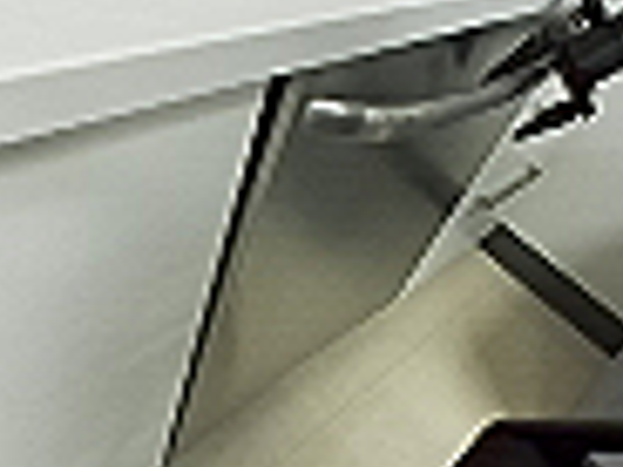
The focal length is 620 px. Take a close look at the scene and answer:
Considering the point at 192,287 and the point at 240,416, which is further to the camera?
the point at 240,416

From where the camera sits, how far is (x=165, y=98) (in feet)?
1.241

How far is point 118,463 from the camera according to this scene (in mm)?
833

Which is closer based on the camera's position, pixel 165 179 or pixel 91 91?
pixel 91 91

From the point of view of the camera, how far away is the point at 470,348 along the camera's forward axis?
57.84 inches

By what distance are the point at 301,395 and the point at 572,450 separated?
0.816 meters

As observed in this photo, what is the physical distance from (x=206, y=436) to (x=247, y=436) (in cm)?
7.6

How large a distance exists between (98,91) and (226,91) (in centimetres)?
12.9

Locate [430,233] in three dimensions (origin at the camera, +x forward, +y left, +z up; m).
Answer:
(1.144, -0.224, 0.000)

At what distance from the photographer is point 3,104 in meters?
0.306

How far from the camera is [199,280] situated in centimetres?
63.6

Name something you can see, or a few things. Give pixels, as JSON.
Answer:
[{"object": "dishwasher", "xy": [335, 280]}]

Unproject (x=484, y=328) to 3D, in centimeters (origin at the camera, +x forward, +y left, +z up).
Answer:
(153.3, -44.1, -24.2)

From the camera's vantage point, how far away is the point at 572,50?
2.181 feet

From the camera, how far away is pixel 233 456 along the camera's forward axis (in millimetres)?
1112

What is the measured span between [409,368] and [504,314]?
37.3cm

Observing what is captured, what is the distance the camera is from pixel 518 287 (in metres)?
1.682
